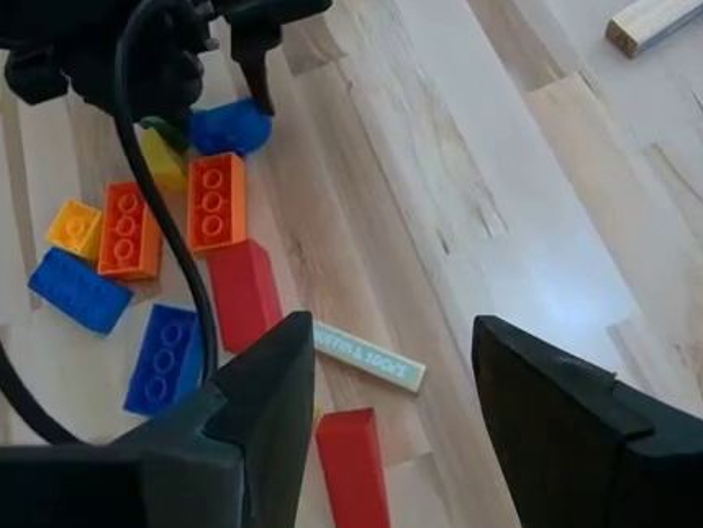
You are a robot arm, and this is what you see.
fingertips to the yellow block at x=72, y=233, forward component along the gripper's axis only? Tell me briefly.
Answer: Looks like 24 cm.
Which would be closer to the fingertips, the blue brick at x=92, y=299 or the red block at x=346, y=435? Tell me briefly.
Answer: The red block, it's closer.
Quick one: is the yellow block at x=72, y=233 leftward of the tool tip?
Answer: Yes
